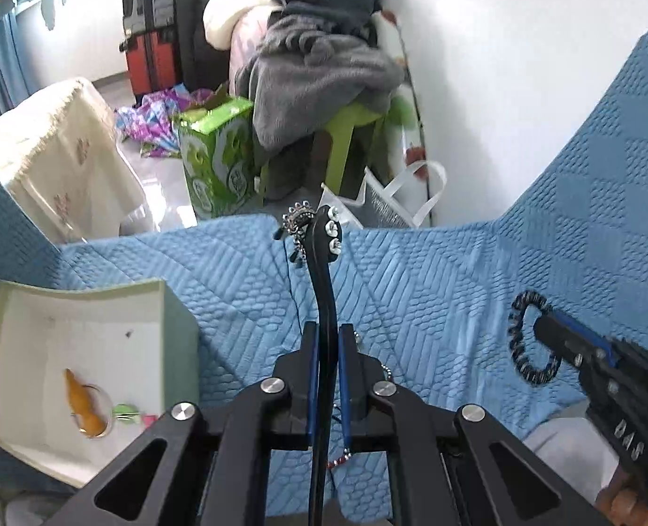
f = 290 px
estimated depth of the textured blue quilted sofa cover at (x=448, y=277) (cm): 38
